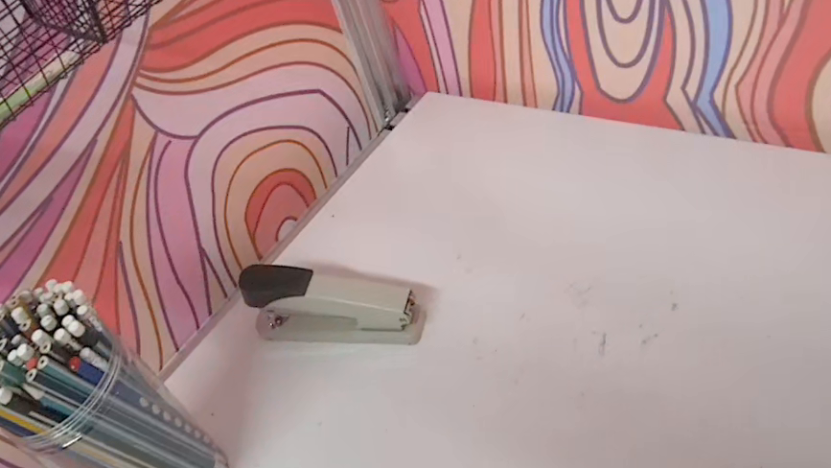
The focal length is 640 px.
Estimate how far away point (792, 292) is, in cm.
41.2
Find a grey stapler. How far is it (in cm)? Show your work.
Position in the image: (312, 304)
Edges: (243, 301), (420, 309)
Size in the image = √((420 - 243)² + (309 - 301)²) = 177 px
Actual size ≈ 14.6 cm
Depth = focal length · actual size / size in the image = 640 · 14.6 / 177 = 52.8 cm
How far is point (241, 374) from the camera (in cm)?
55.1
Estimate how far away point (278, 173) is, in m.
0.693
